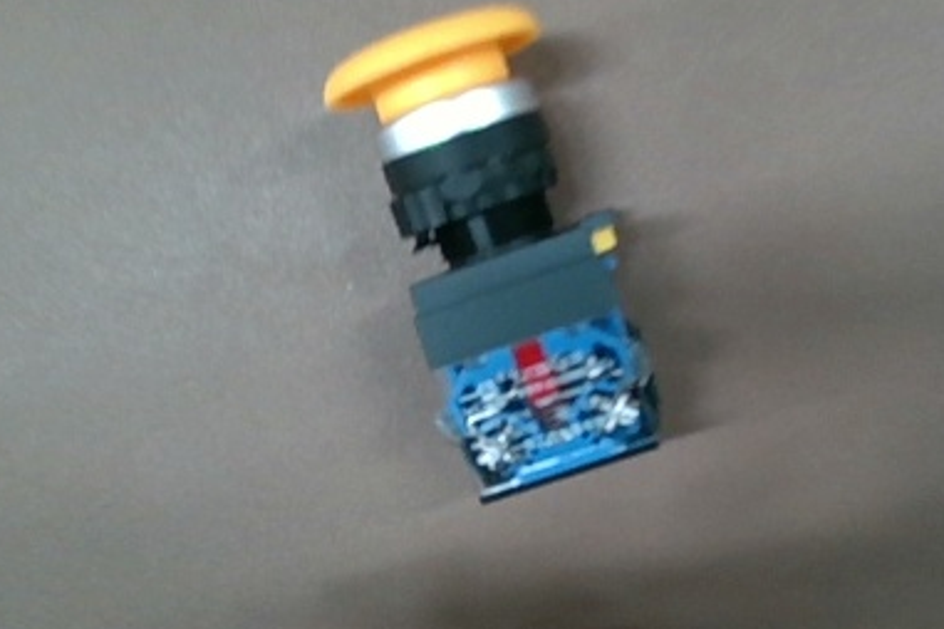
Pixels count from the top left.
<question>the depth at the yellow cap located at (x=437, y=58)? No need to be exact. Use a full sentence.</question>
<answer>The camera is separated from the yellow cap located at (x=437, y=58) by 16 cm.</answer>
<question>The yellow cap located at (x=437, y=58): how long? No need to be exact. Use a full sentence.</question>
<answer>At full length, the yellow cap located at (x=437, y=58) measures close to 4 cm.</answer>
